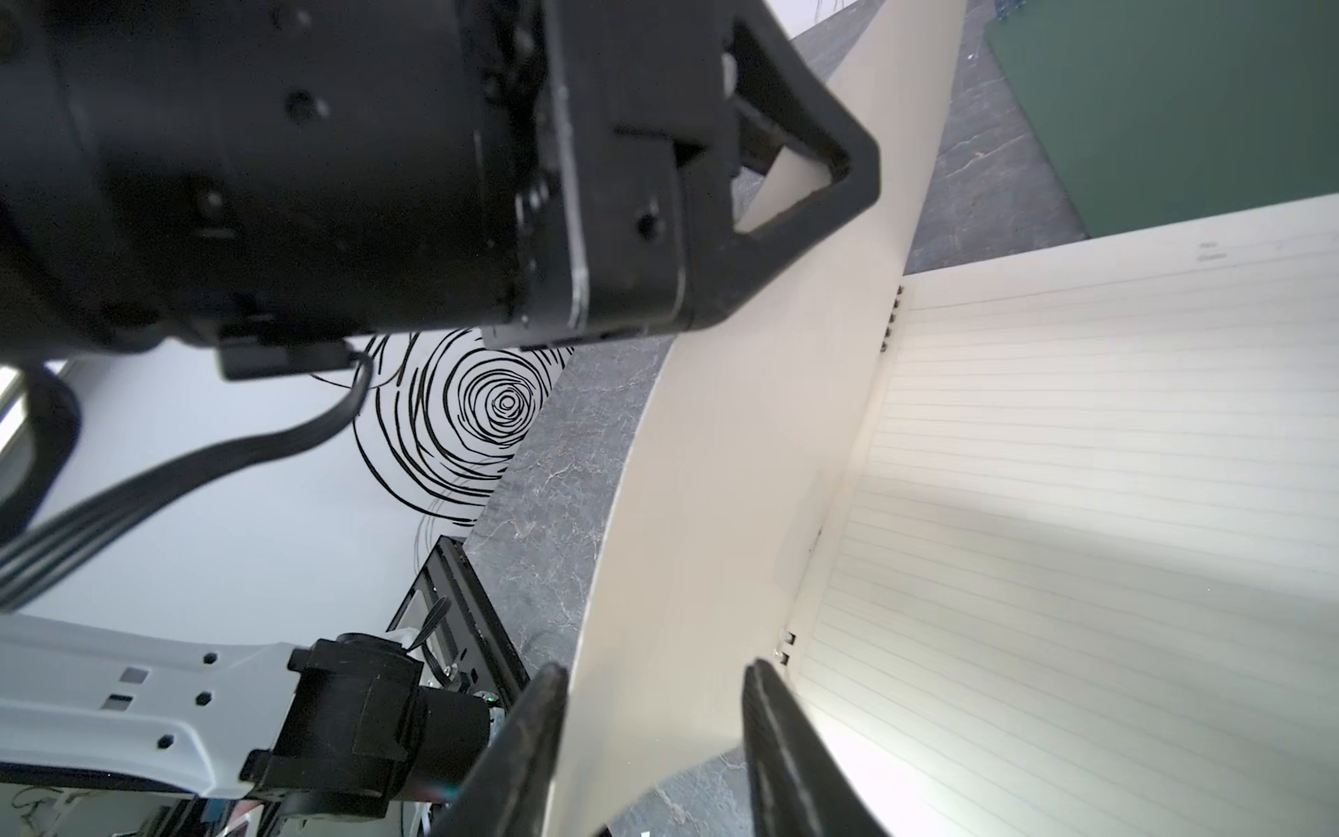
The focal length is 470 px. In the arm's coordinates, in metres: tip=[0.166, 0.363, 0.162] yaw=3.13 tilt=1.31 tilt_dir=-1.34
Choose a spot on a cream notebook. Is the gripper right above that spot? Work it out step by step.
Cream notebook: at (1062, 623)
Spot straight below the gripper: (927, 783)
Gap right in the image ≈ 0.064 m
Gap up in the image ≈ 0.040 m
Image right, in the arm's axes = (cos(yaw), sin(yaw)) = (cos(3.13), sin(3.13)) = (-1.000, 0.012)
Image up, in the arm's axes = (-sin(yaw), cos(yaw)) = (-0.012, -1.000)
Move = gap right × image right + gap up × image up = 0.064 × (-1.000, 0.012) + 0.040 × (-0.012, -1.000) = (-0.064, -0.039) m
New position = tip + move = (0.166, 0.363) + (-0.064, -0.039) = (0.102, 0.324) m
Length of the move = √((-0.064)² + (-0.039)²) = 0.075 m
Lined up (within 0.02 m)? 0.075 ≥ 0.02, so no
